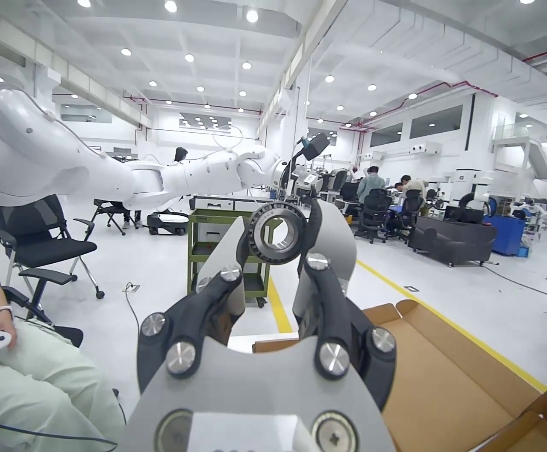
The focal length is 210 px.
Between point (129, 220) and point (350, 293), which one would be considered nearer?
point (350, 293)

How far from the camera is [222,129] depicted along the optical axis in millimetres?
6542

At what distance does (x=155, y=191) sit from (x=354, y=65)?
5187 millimetres

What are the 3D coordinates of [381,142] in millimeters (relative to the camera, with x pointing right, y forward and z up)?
(3692, 6629, 2412)

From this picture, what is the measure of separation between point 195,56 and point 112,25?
5.049 ft

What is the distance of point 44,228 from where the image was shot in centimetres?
142.7

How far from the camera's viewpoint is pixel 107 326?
131.6 cm

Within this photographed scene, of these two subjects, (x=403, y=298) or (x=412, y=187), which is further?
(x=412, y=187)

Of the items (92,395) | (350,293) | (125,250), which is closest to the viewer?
(92,395)

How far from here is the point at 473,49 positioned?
2927 millimetres

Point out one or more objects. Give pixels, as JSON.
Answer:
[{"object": "bearing", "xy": [261, 239]}]

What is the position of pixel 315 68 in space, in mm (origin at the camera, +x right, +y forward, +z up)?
(1003, 4345, 3210)

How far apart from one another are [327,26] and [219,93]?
415.6cm

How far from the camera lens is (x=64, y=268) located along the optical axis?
1927 millimetres

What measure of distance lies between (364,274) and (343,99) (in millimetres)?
5244

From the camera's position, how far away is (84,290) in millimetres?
1655

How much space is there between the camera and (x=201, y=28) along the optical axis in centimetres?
344.1

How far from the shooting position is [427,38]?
2.914m
